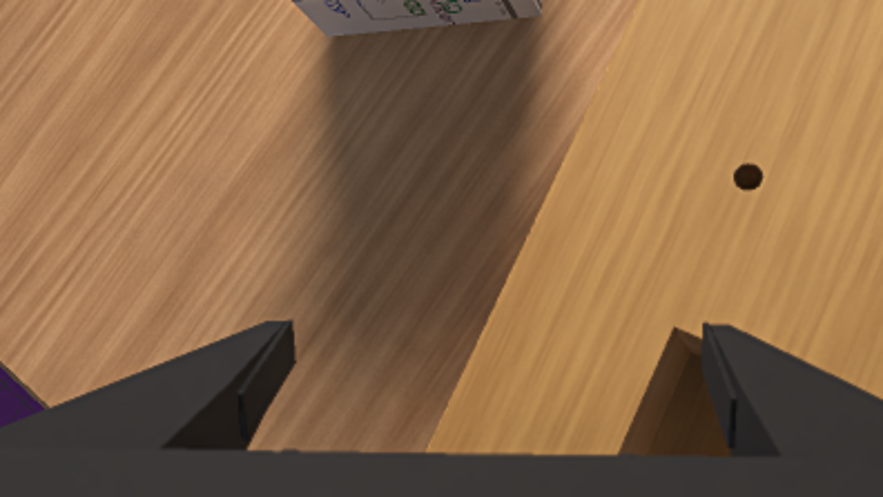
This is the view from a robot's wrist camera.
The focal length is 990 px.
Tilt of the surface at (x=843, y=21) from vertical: 90°
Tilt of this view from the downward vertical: 25°
